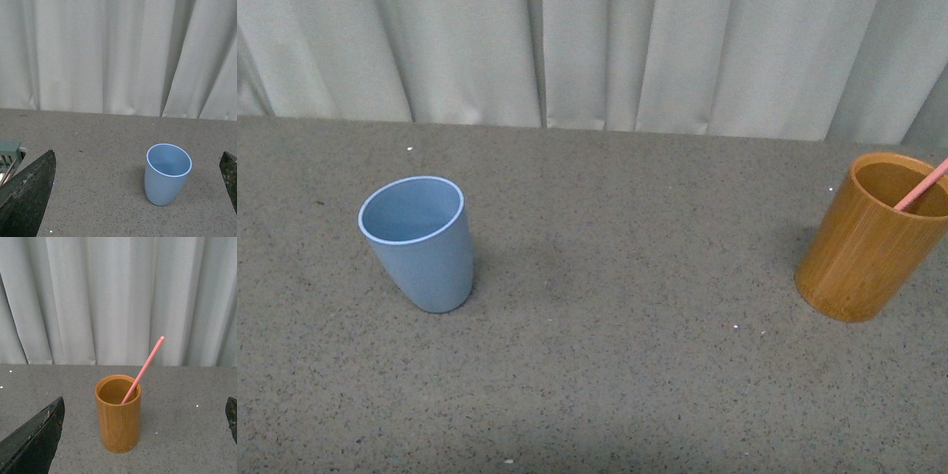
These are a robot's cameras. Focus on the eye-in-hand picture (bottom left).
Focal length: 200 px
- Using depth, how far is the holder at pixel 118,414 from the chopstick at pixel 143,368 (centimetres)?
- That's roughly 8.8 centimetres.
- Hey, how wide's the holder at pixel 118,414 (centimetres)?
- My estimate is 7.6 centimetres.
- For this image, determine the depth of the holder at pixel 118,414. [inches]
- That's 12.8 inches.
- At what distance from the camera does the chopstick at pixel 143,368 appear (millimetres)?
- Close to 342 millimetres.
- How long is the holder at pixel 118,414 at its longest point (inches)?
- It measures roughly 5.9 inches.
